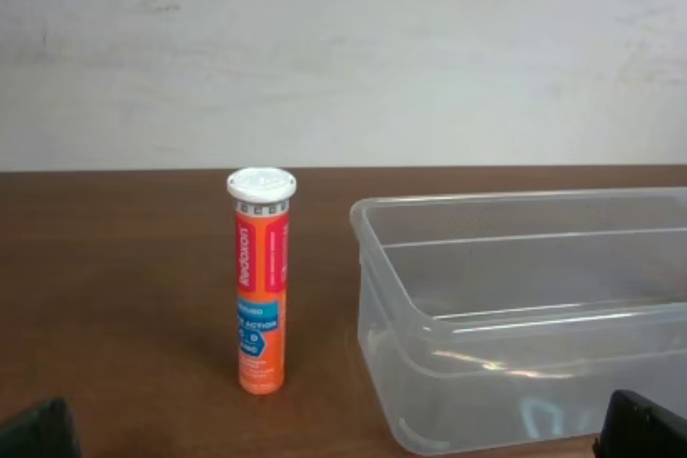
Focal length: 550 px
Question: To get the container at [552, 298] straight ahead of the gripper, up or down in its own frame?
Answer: Down

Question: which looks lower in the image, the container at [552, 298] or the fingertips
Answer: The fingertips

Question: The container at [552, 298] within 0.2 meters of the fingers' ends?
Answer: No

